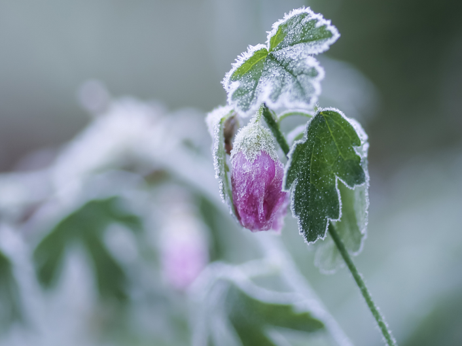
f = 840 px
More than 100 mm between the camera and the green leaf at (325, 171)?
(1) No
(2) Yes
2
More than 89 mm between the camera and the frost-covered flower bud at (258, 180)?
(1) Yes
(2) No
1
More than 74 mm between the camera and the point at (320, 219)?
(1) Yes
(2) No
1
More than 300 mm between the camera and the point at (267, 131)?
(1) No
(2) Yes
1
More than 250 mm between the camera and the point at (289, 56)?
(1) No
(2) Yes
1
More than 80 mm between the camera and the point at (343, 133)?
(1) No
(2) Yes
2
